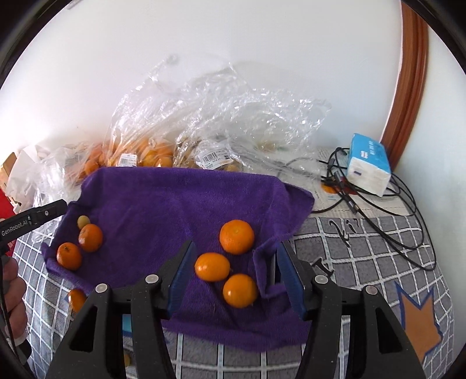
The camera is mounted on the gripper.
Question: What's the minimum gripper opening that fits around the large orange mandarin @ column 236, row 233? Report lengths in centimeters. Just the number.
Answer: 3.9

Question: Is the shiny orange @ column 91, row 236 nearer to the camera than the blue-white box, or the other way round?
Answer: shiny orange

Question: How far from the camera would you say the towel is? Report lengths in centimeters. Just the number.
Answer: 24.5

